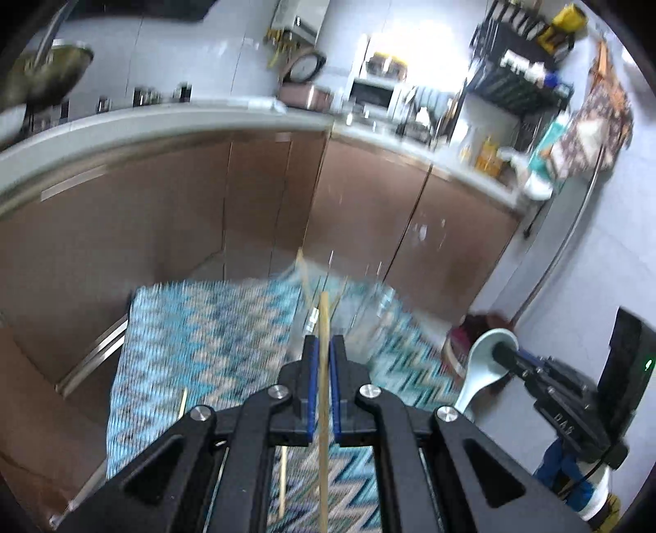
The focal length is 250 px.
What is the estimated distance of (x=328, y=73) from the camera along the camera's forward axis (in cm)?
121.7

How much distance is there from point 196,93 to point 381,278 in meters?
1.23

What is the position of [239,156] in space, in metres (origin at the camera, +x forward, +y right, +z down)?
(0.533, -0.204, -0.287)

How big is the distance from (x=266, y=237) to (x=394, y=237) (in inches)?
21.77

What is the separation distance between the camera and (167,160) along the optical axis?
1.141 feet

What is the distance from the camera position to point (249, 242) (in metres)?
0.78

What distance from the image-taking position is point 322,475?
10.6 centimetres

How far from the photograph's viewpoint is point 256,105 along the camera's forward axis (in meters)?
0.67

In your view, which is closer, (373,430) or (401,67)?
(373,430)

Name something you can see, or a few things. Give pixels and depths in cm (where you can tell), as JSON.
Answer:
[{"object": "zigzag mat", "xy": [197, 340], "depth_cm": 37.1}, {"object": "chopstick", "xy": [324, 394]}]

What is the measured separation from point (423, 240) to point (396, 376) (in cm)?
76.0

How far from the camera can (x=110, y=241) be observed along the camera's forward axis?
30.0cm

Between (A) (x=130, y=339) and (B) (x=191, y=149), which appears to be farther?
(B) (x=191, y=149)

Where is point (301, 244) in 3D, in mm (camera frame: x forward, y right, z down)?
(1268, -115, -159)

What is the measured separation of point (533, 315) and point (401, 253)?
637 mm

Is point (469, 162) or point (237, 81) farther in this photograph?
point (469, 162)

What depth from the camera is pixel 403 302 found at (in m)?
1.22

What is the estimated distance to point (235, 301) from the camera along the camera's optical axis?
45.9cm
